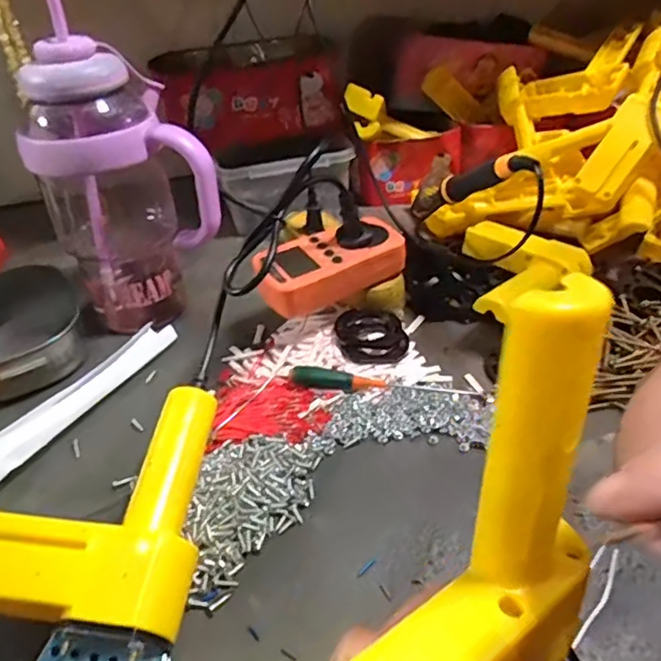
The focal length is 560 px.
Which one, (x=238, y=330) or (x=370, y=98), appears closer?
(x=238, y=330)

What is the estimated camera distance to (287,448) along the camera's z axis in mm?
400

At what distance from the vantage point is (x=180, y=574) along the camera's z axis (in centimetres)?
30.0

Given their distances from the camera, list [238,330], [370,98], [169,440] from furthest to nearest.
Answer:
1. [370,98]
2. [238,330]
3. [169,440]

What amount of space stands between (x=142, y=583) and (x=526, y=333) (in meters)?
0.238

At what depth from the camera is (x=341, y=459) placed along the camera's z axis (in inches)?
15.75

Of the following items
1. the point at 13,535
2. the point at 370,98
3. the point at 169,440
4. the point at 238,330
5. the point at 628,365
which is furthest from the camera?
the point at 370,98

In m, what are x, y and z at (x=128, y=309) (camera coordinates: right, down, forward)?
(-0.191, -0.020, 0.535)

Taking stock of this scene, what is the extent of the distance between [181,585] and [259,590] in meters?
0.051

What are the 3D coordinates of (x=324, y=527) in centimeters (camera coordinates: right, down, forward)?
(-0.4, 12.6, 36.2)

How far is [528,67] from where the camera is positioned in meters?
0.712

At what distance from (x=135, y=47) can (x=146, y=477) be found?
619mm

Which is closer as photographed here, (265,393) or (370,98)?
(265,393)

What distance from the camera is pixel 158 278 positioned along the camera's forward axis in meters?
0.521

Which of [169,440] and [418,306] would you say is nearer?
[169,440]

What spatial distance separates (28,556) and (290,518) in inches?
5.84

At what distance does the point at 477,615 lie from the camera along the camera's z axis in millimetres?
173

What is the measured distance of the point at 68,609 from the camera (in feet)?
0.909

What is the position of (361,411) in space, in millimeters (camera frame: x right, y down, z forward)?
(24, 62, 432)

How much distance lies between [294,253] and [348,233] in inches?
1.96

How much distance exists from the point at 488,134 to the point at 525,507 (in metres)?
0.623

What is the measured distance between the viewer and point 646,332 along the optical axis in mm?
461

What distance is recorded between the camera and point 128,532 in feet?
0.992
